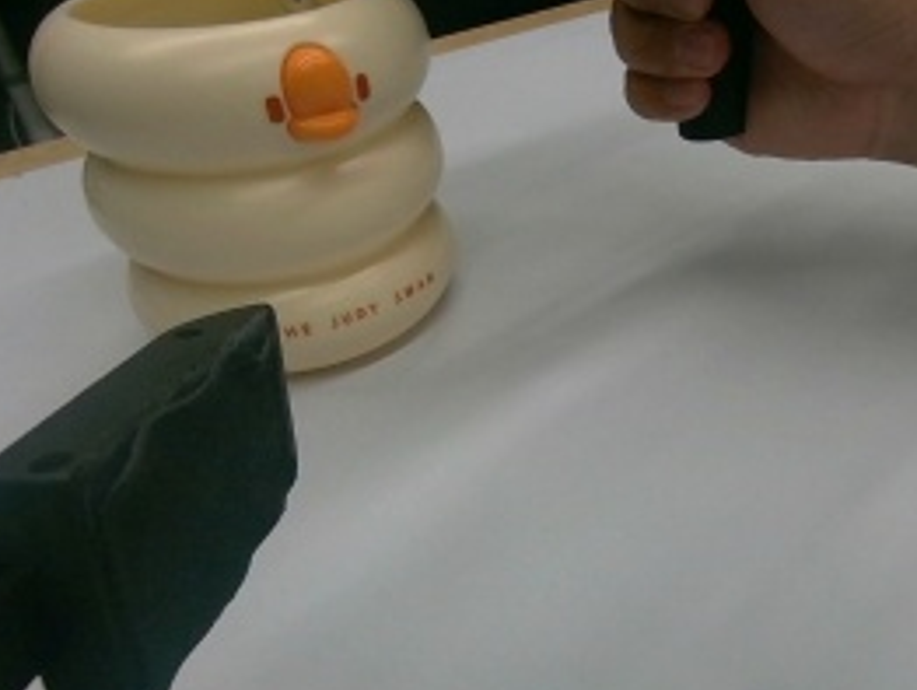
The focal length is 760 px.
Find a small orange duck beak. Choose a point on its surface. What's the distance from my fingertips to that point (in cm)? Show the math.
Where the fingertips would meet: at (642, 388), depth ~ 11.2 cm
Small orange duck beak: at (320, 89), depth ~ 18.1 cm
Ahead = object depth - fingertip depth = 18.1 - 11.2 = 6.9 cm
Right of the fingertips ~ -7.0 cm
Down from the fingertips ~ -7.0 cm
Total distance = sqrt(ahead**2 + right**2 + down**2) = sqrt(6.9**2 + (-7.0)**2 + (-7.0)**2) = 12.1 cm
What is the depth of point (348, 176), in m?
0.202
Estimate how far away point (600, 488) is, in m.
0.194
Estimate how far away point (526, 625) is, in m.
0.163
